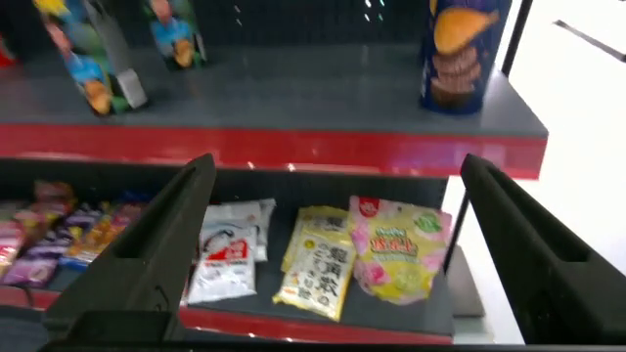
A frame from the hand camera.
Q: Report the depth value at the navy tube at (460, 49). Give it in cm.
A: 28.4 cm
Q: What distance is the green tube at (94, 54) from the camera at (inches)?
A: 12.5 in
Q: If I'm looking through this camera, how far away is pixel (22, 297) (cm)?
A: 70.6 cm
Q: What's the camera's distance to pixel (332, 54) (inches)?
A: 20.8 in
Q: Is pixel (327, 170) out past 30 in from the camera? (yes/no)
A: no
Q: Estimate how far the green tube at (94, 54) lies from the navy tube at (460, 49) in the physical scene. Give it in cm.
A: 34.9 cm
